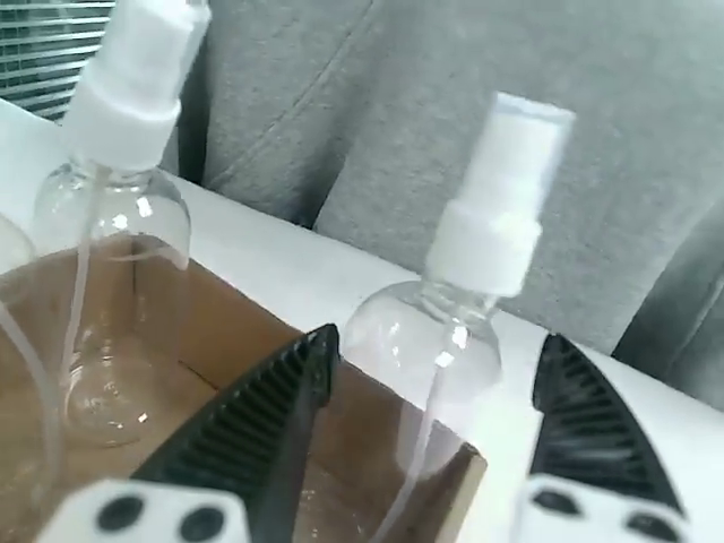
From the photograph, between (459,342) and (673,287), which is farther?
(673,287)

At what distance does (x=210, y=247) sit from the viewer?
32.2cm

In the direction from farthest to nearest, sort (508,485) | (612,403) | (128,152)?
(508,485)
(128,152)
(612,403)

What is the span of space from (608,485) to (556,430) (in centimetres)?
1.5

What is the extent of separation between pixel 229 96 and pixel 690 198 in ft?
0.949

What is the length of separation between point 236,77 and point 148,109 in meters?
0.231

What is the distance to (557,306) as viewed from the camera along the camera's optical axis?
33.4 centimetres

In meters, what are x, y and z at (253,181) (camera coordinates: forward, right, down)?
(0.373, -0.087, -0.066)

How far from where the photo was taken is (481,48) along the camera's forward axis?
0.280 metres

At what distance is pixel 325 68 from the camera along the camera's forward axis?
0.321 metres

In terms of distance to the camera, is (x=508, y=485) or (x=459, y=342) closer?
(x=459, y=342)

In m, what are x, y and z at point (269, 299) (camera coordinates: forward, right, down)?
(0.299, -0.060, 0.016)

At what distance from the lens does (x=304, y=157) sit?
357mm

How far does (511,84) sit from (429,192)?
7.9 centimetres

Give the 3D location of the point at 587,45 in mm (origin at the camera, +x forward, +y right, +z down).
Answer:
(265, 111, -117)

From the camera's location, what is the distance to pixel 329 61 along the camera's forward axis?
0.318m

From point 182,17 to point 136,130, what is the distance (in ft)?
0.098

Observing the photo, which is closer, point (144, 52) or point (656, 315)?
point (144, 52)

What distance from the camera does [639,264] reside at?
299 millimetres

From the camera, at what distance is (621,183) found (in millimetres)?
288

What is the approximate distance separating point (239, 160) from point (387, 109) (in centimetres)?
11.8

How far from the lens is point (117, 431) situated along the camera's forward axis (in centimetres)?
20.0

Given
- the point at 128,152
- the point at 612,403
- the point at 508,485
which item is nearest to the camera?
the point at 612,403
